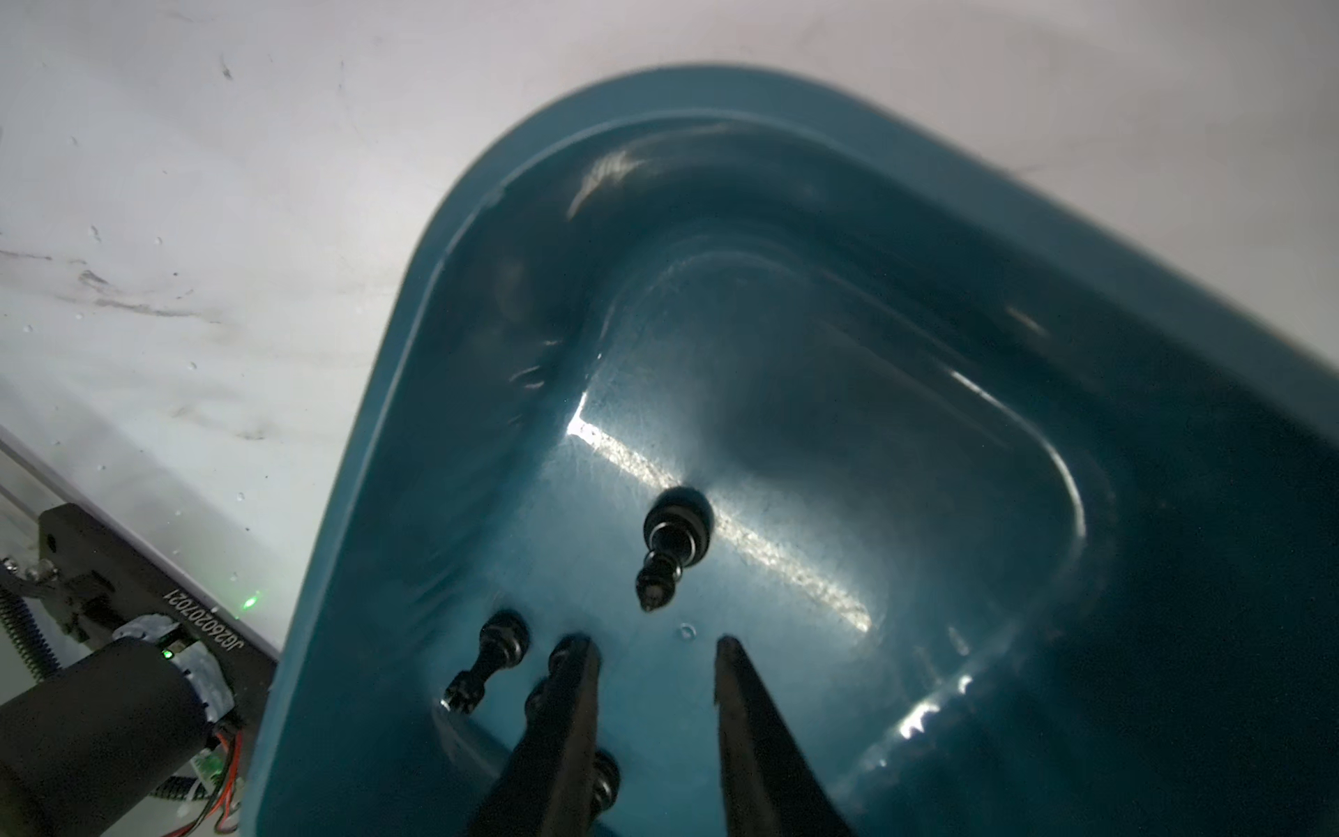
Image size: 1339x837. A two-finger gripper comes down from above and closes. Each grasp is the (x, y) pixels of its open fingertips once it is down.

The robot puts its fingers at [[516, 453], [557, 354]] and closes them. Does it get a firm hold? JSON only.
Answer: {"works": false, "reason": "misses"}

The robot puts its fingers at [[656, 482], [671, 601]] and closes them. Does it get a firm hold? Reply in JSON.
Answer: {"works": true}

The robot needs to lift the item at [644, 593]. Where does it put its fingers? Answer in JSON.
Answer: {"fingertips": [[629, 601], [712, 458]]}

